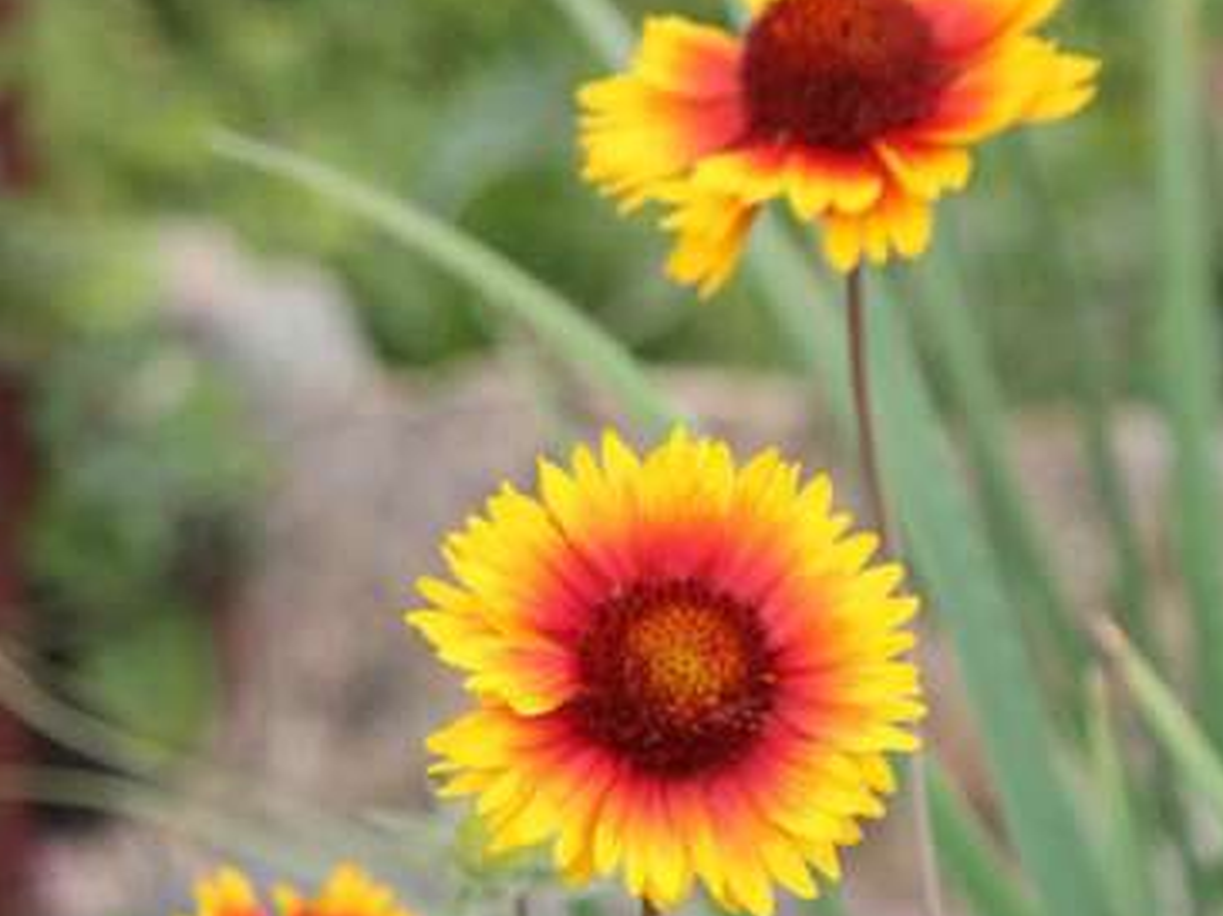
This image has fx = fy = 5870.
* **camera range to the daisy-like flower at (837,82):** 88 centimeters.
